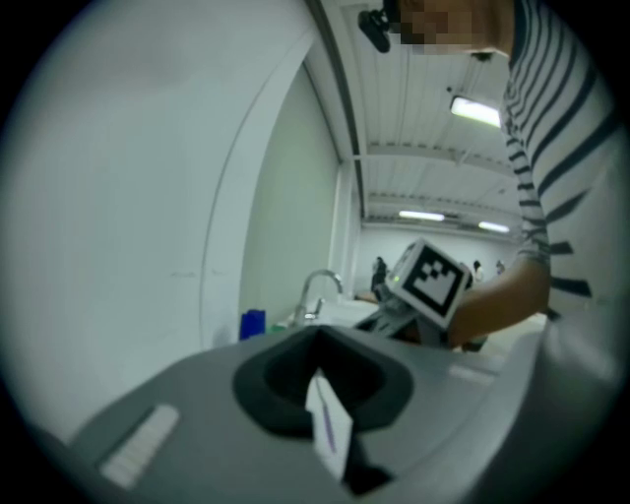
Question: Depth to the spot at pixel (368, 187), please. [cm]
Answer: I'd say 297.0 cm.

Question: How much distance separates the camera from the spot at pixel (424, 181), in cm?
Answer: It's 229.1 cm away.

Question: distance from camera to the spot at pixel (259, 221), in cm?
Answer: Its depth is about 57.3 cm.

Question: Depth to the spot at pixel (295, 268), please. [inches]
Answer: It's about 37.0 in away.

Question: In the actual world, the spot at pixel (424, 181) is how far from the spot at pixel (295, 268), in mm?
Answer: 2940 mm or so.

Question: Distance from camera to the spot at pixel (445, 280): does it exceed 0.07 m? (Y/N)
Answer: Y

